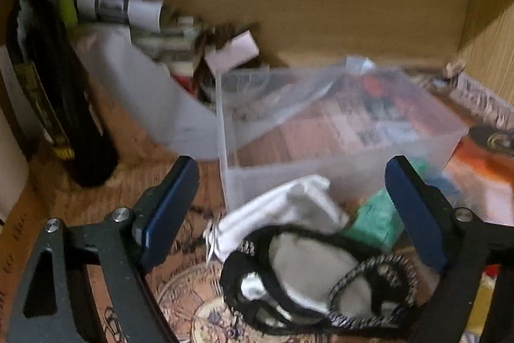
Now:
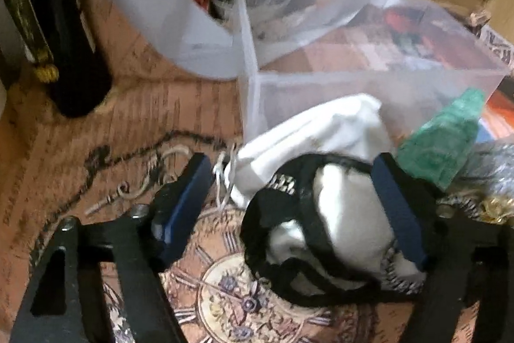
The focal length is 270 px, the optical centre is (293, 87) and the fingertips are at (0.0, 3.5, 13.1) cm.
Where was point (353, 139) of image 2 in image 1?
[306, 211]
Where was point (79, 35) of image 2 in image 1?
[89, 121]
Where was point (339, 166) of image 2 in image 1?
[291, 234]
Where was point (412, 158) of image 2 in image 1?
[367, 219]
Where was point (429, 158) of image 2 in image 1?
[377, 221]
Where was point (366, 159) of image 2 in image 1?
[313, 228]
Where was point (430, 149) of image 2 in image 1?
[379, 214]
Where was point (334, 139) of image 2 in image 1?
[288, 214]
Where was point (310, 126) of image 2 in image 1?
[270, 204]
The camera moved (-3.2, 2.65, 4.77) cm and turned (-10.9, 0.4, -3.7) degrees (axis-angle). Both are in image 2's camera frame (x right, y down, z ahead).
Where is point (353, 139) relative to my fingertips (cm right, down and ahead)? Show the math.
Match in image 1: (306, 211)
Lens distortion: small
Corrected for the turn = (306, 211) rotated by (10.9, -0.4, 3.7) degrees = (297, 154)
Parallax in x = 297 - 353 = -56 px
Pixels from centre = 297 - 293 = 4 px
Depth = (focal length · move right - pixels from centre · move ahead) / parallax = (270 · (-3.2) - 4 · 4.77) / (-56) = (-864 - 19.08) / (-56) = -883.08 / (-56) = 15.8 cm
Right of the camera = (x - centre x) · depth / focal length = (353 - 293) · 15.8 / 270 = 3.5 cm
Down from the camera = (y - centre y) · depth / focal length = (139 - 87) · 15.8 / 270 = 3.0 cm
Offset = (right, down, depth) - fingertips = (3.5, 3.0, 15.8) - (0.0, 3.5, 13.1) = (3.5, -0.5, 2.7) cm
Between the fingers? no
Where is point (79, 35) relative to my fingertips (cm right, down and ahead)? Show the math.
Match in image 1: (89, 121)
Lens distortion: too large to triangulate
Depth by eye ≈ 18.0 cm
Right of the camera ≈ -18.9 cm
Down from the camera ≈ -4.6 cm
Offset = (right, down, depth) - fingertips = (-18.9, -4.6, 18.0) - (0.0, 3.5, 13.1) = (-18.9, -8.1, 4.9) cm
Between the fingers? no
